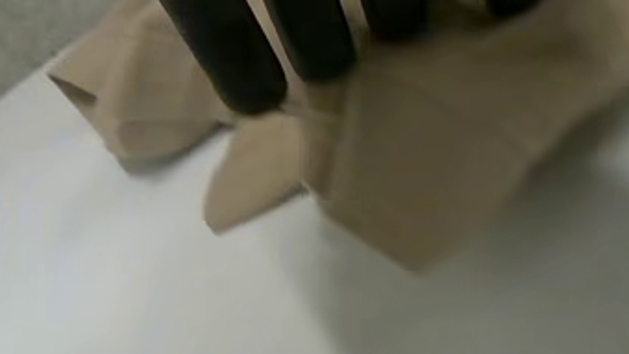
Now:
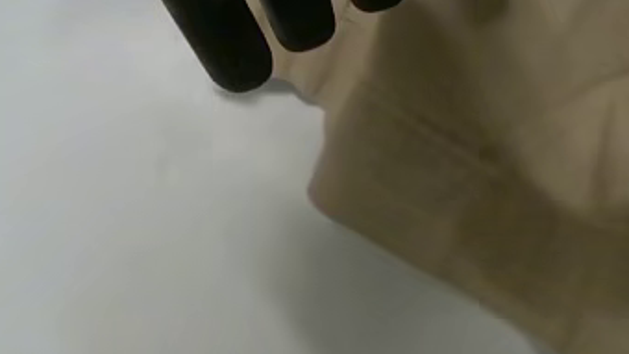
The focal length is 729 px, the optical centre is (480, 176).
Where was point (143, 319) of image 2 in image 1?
out of view
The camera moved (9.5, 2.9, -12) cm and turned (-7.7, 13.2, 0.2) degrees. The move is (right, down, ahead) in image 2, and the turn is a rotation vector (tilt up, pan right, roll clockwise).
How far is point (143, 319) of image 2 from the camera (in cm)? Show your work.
In image 1: out of view, so can't triangulate
Depth by eye ≈ 30.0 cm
